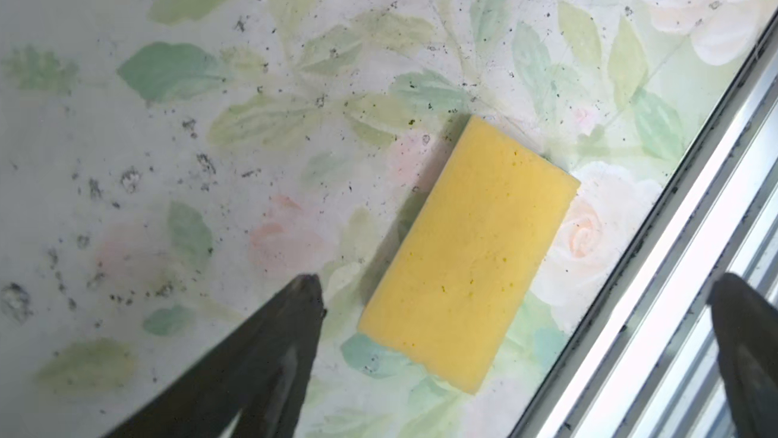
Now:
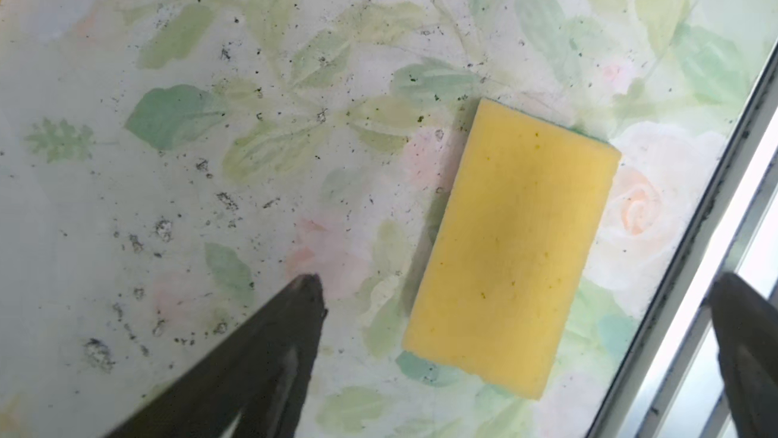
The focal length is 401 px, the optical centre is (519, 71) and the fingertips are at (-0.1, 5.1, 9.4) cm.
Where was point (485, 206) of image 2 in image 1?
[460, 208]
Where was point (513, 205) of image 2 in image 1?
[483, 211]
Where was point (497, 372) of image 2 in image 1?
[441, 364]
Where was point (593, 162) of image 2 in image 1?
[557, 185]
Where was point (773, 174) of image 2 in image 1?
[691, 226]
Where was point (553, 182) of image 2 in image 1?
[521, 196]
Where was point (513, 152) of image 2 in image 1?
[493, 165]
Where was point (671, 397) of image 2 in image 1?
[583, 414]
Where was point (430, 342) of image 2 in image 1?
[385, 327]
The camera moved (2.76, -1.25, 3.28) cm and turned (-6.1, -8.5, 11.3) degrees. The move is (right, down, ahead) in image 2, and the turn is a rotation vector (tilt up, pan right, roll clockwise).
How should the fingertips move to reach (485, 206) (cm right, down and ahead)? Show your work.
In image 1: (460, 208)
Lens distortion: small
With the camera's turn undone = (460, 208) rotated by (6.1, 8.5, -11.3) degrees = (543, 164)
Shift in x = 543 - 485 = 58 px
Pixels from centre = 543 - 519 = 24 px
Depth = (focal length × move right - pixels from centre × move ahead) / shift = (401 × 2.76 - 24 × 3.28) / 58 = (1106.76 - 78.72) / 58 = 1028.04 / 58 = 17.7 cm
Right of the camera ≈ -1.5 cm
Down from the camera ≈ 5.6 cm
From the fingertips = (right, down, depth) - fingertips = (-1.5, 5.6, 17.7) - (-0.1, 5.1, 9.4) = (-1.4, 0.5, 8.3) cm
If I closed now, would that point be between the fingertips? no
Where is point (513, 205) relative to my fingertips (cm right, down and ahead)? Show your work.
In image 1: (483, 211)
Lens distortion: small
With the camera's turn undone = (483, 211) rotated by (6.1, 8.5, -11.3) degrees = (566, 164)
Shift in x = 566 - 513 = 53 px
Pixels from centre = 566 - 519 = 47 px
Depth = (focal length × move right - pixels from centre × move ahead) / shift = (401 × 2.76 - 47 × 3.28) / 53 = (1106.76 - 154.16) / 53 = 952.6 / 53 = 18.0 cm
Right of the camera ≈ -0.3 cm
Down from the camera ≈ 5.6 cm
From the fingertips = (right, down, depth) - fingertips = (-0.3, 5.6, 18.0) - (-0.1, 5.1, 9.4) = (-0.2, 0.5, 8.6) cm
If I closed now, would that point be between the fingertips? no
